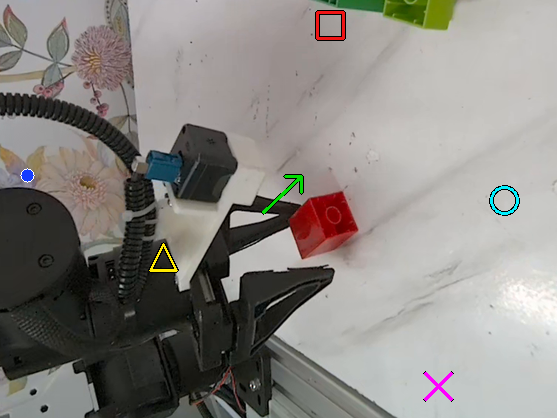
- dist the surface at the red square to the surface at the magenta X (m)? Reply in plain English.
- ~0.252 m
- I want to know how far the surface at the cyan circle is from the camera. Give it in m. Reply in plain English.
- Roughly 0.260 m.
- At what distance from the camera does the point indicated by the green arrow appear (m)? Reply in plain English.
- Roughly 0.426 m from the viewpoint.
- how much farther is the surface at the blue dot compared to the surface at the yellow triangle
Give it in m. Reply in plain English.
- by 0.425 m
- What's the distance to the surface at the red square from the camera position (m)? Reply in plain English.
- Its depth is about 0.364 m.
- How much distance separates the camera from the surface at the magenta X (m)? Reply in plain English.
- 0.326 m.
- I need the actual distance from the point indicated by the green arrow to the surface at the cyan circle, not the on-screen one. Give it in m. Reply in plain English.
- 0.197 m
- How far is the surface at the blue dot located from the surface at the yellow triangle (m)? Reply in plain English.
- Best guess: 0.510 m.
